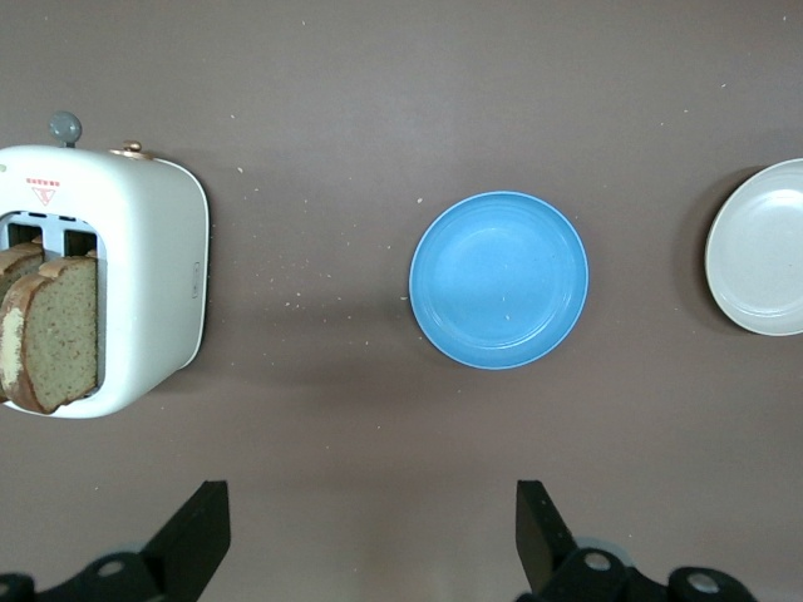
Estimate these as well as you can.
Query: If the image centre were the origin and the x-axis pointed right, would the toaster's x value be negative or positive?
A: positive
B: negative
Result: B
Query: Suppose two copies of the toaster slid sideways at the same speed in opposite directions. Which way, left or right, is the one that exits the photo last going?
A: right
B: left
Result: A
